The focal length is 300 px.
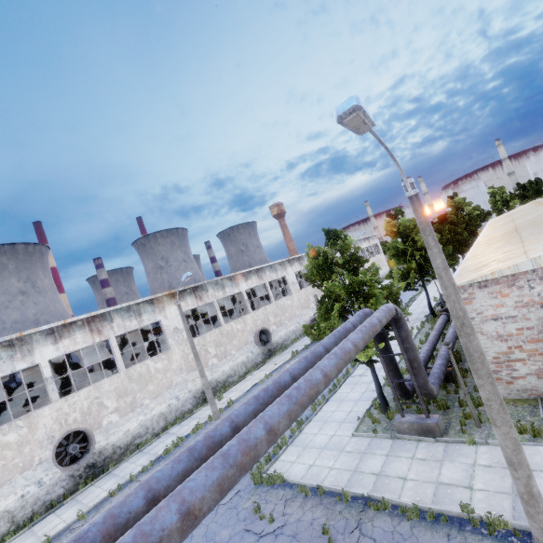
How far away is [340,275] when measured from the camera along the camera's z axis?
15.0 m

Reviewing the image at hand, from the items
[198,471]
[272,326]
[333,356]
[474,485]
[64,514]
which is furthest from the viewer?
[272,326]

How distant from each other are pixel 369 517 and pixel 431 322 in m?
18.5

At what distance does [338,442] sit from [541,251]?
1130 cm

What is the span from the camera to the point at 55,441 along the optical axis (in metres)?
18.6

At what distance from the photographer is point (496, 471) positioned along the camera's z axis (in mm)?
9059

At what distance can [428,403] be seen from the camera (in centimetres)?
1367

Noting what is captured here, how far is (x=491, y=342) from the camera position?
1202 centimetres

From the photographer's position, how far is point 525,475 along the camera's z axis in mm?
6333

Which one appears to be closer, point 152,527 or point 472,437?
point 152,527

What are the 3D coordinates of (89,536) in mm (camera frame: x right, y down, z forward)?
(-2527, 3705, 4354)

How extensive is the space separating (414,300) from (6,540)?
36911 mm

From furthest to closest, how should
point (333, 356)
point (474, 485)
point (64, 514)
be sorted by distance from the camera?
point (64, 514) > point (474, 485) > point (333, 356)

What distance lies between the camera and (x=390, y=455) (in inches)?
451

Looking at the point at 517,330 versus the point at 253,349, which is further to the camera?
the point at 253,349

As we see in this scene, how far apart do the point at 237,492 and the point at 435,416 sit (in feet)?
28.5

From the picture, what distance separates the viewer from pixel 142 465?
58.2 feet

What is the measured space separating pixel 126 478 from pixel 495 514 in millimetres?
18397

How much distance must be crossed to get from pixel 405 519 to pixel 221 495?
7238mm

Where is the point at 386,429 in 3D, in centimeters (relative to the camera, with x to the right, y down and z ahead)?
(508, 694, 1309)

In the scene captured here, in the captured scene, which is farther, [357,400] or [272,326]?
[272,326]

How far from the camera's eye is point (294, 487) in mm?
11789

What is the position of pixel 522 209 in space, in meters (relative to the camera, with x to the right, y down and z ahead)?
(33.62, -8.35, 38.59)
